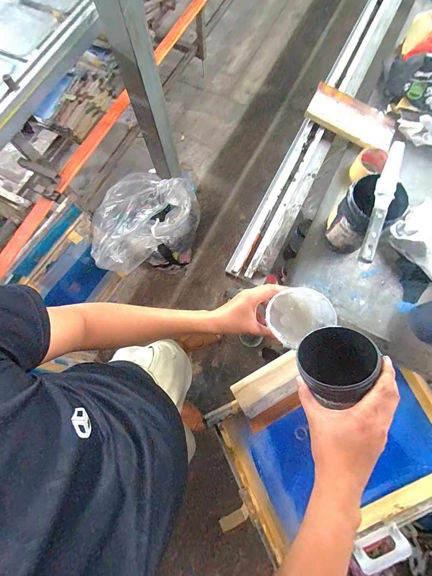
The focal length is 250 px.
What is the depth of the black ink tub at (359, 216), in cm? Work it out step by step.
Edge pixels: (326, 241), (400, 183)
True size ~ 20.2 cm
Size in the image = sqrt((400 - 326)**2 + (241 - 183)**2) = 94 px
Distance = focal length * true size / size in the image = 250 * 20.2 / 94 = 53.7 cm
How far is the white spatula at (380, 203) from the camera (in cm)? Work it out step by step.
Edge pixels: (396, 140), (364, 267)
True size ~ 23.7 cm
Size in the image = sqrt((396 - 364)**2 + (267 - 140)**2) = 131 px
Distance = focal length * true size / size in the image = 250 * 23.7 / 131 = 45.2 cm
